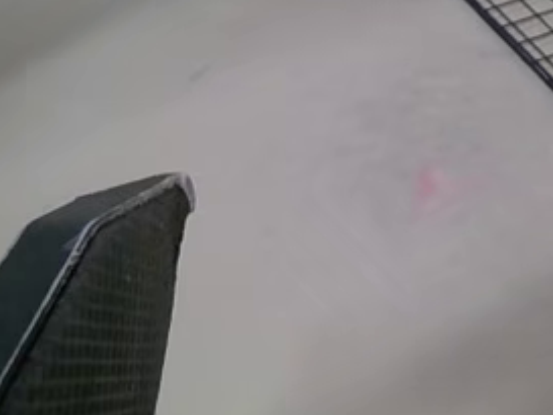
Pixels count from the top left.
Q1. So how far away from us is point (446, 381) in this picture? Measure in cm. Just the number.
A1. 22.3

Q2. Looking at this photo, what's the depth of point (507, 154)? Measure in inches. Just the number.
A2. 10.7

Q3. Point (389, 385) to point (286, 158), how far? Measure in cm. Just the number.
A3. 9.5

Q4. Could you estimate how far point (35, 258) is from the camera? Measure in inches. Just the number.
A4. 3.0

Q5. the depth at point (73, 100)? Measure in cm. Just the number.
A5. 32.2

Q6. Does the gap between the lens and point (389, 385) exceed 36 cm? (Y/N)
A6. N

